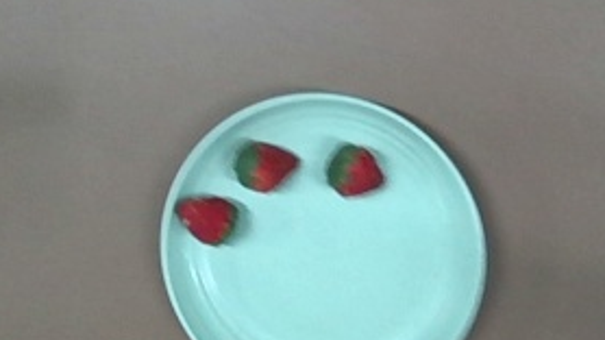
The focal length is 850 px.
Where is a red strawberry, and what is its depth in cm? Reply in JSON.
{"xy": [353, 173], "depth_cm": 50.8}
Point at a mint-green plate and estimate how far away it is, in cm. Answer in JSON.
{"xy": [334, 304], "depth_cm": 53.9}
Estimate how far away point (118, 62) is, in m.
0.54
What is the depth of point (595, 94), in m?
0.51
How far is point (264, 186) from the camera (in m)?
0.51
